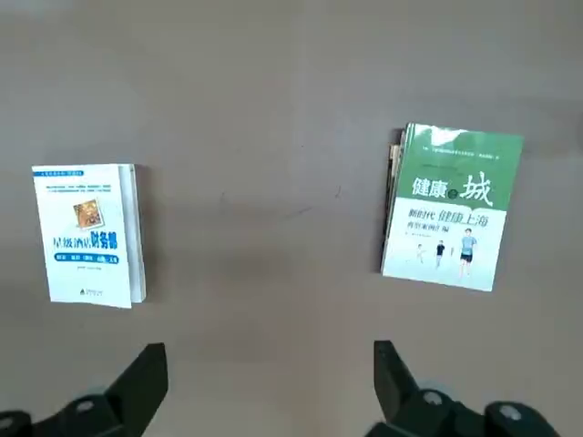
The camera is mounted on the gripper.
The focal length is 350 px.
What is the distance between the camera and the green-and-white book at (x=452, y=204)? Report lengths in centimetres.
About 53.7 cm
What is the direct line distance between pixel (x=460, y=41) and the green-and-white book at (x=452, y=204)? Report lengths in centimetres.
About 25.1 cm
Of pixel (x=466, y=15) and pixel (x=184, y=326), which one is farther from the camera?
Pixel (x=184, y=326)
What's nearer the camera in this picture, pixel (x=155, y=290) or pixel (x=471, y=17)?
Pixel (x=471, y=17)
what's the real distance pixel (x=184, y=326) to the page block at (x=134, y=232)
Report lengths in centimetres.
About 18.9 cm
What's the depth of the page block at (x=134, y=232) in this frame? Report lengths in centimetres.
About 60.2 cm
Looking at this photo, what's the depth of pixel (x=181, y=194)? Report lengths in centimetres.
About 59.8 cm
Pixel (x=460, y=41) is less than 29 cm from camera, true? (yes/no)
No
